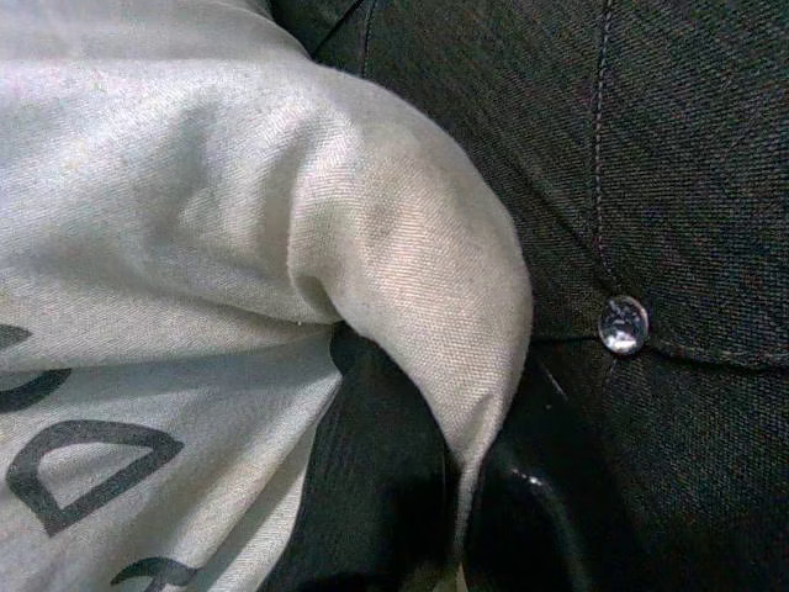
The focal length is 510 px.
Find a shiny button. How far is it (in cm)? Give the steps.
Pixel: (621, 326)
Edges: (623, 295), (623, 355)
Apparent size = 355 - 295 = 60 px
Physical size: about 1.4 cm
Depth = focal length * physical size / apparent size = 510 * 1.4 / 60 = 11.9 cm
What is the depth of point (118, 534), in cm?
8.3
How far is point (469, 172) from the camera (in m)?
0.07
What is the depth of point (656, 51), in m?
0.10
